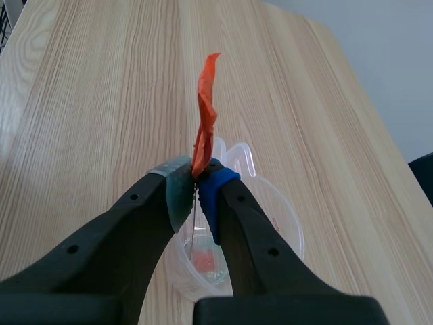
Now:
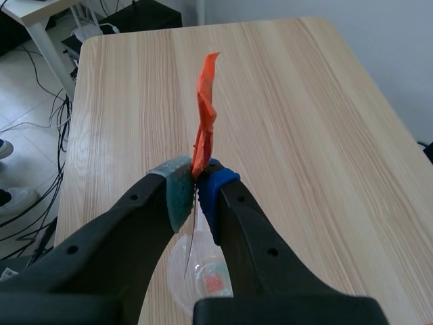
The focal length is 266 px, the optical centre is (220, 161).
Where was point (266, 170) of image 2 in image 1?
[271, 143]
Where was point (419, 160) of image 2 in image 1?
[407, 173]
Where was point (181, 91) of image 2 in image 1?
[183, 34]
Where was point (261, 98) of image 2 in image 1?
[268, 72]
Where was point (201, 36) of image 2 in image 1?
out of view
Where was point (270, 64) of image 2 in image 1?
[278, 46]
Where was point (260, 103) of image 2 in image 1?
[267, 77]
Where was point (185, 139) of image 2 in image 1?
[182, 84]
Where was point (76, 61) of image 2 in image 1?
out of view
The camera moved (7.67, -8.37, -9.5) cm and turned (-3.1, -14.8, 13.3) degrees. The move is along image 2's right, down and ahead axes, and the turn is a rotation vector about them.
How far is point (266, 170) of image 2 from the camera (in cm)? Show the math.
Same point in image 1: (271, 143)
Lens distortion: small
Without the rotation = (271, 143) rotated by (3.1, 14.8, -13.3) degrees = (340, 106)
Shift in x = 340 - 266 = 74 px
Pixels from centre = 340 - 220 = 120 px
Depth = (focal length · move right - pixels from centre · move ahead) / shift = (266 · 7.67 - 120 · (-9.5)) / 74 = (2040.22 - (-1140)) / 74 = 3180.22 / 74 = 43.0 cm
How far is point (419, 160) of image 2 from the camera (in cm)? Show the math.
Same point in image 1: (407, 173)
Lens distortion: small
Without the rotation = (407, 173) rotated by (3.1, 14.8, -13.3) degrees = (531, 95)
Shift in x = 531 - 419 = 112 px
Pixels from centre = 531 - 220 = 311 px
Depth = (focal length · move right - pixels from centre · move ahead) / shift = (266 · 7.67 - 311 · (-9.5)) / 112 = (2040.22 - (-2954.5)) / 112 = 4994.72 / 112 = 44.6 cm
